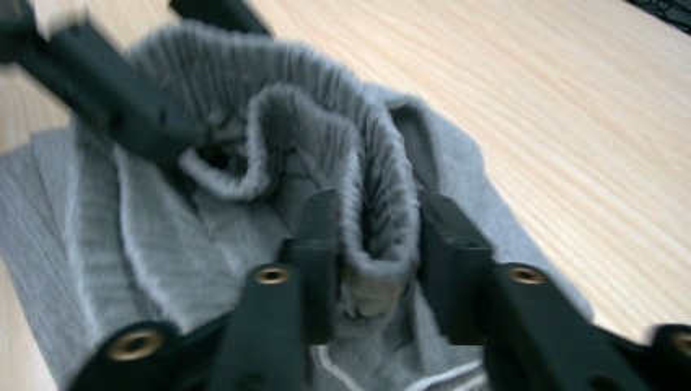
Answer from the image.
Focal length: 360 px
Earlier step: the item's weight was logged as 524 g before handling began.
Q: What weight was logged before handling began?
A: 524 g
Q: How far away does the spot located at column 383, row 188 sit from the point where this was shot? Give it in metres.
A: 0.094 m
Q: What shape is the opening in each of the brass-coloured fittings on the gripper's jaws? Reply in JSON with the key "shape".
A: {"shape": "round"}
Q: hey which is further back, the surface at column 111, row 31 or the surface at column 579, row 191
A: the surface at column 111, row 31
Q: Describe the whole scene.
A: A black gripper with two jaws is pinching a bunched-up piece of grey fabric that lies on a light wood-grain surface. Another dark mechanical part reaches in from the upper left, and white cord-like strands show near the bottom.
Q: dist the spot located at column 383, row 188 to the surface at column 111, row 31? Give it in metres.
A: 0.284 m
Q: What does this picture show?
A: It shows a close-up of a dark gripper holding a fold of soft grey cloth over a pale wooden-looking tabletop.
